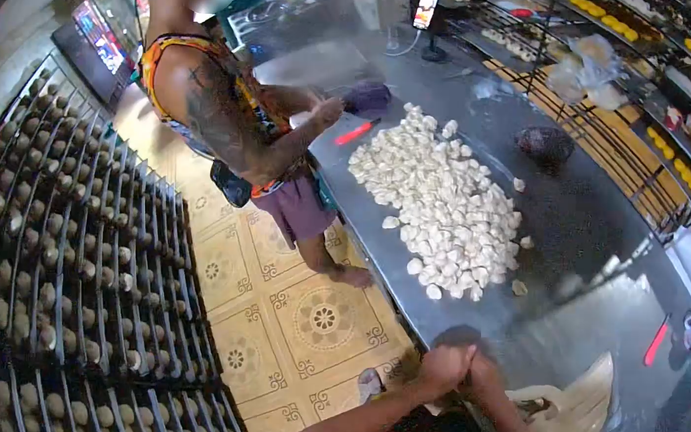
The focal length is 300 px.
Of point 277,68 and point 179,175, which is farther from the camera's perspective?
point 179,175

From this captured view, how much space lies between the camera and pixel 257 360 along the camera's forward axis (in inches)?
55.06

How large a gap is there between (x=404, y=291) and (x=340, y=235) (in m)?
0.941

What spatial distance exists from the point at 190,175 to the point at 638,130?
274.5 centimetres

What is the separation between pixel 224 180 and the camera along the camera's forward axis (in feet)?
2.736

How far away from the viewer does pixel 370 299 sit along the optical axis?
4.851ft

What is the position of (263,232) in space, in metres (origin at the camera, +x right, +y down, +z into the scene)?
(-0.496, 0.096, 1.786)

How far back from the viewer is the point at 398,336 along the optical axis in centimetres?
134.8

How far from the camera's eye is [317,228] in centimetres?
107.3

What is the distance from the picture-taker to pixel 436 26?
1131 millimetres

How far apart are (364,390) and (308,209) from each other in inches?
35.12

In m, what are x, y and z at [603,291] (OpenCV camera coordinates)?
(0.674, 0.189, 0.562)

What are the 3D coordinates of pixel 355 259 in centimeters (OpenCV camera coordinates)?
(5.0, 23.0, 159.2)

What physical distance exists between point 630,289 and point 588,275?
16.4 cm

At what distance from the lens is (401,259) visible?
721 millimetres

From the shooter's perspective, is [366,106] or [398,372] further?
[398,372]

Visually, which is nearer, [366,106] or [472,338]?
[472,338]

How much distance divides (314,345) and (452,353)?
3.469 feet

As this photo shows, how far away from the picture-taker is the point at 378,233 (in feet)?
2.510

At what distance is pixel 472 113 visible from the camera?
930 millimetres

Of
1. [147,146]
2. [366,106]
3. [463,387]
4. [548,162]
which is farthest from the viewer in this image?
[147,146]

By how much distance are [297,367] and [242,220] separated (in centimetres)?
96.6

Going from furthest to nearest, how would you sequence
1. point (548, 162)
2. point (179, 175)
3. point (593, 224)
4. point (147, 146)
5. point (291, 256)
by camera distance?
point (147, 146) > point (179, 175) > point (291, 256) > point (548, 162) > point (593, 224)
